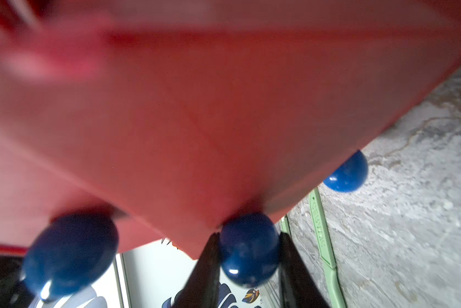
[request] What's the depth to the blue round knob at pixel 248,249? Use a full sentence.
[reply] The blue round knob at pixel 248,249 sits 0.077 meters from the camera.
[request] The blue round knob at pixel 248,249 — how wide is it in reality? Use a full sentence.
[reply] The physical width of the blue round knob at pixel 248,249 comes out to 0.026 meters.
